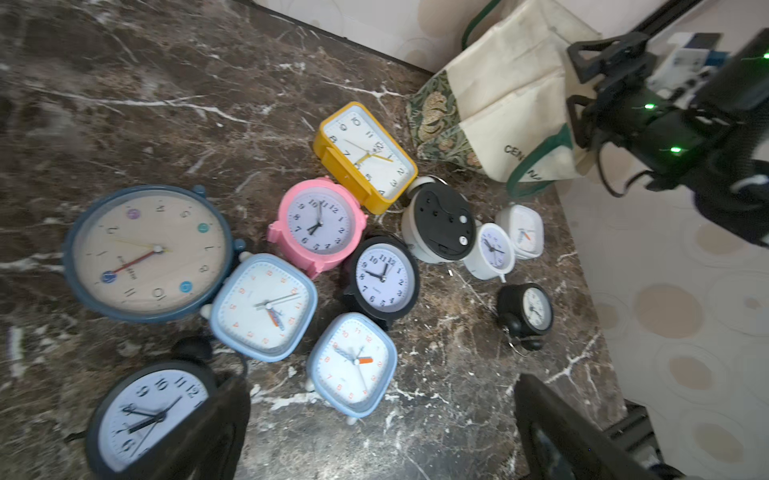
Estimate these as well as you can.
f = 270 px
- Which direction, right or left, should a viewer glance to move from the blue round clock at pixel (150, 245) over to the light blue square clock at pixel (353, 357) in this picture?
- Right.
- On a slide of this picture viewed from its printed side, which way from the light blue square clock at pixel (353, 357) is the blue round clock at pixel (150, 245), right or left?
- Left.
